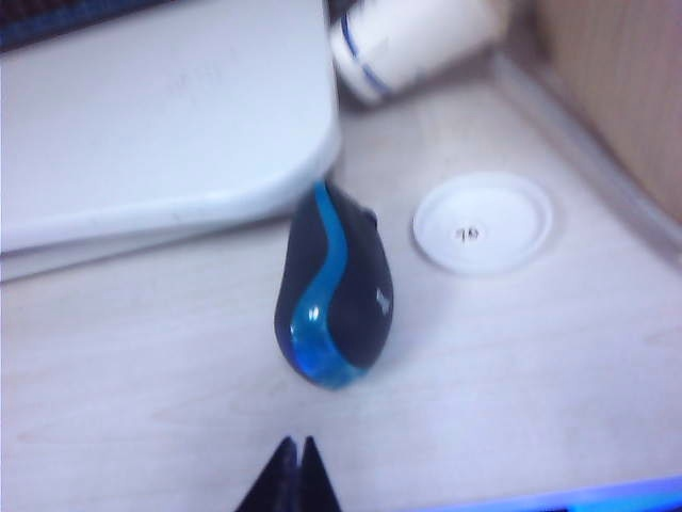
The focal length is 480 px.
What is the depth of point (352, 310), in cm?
18.4
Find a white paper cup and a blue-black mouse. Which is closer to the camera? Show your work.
White paper cup: at (416, 38), depth ≈ 29.0 cm
Blue-black mouse: at (333, 287), depth ≈ 18.3 cm
Comparison: 18.3 < 29.0
Closer: blue-black mouse
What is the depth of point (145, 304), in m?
0.28
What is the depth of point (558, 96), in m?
0.29
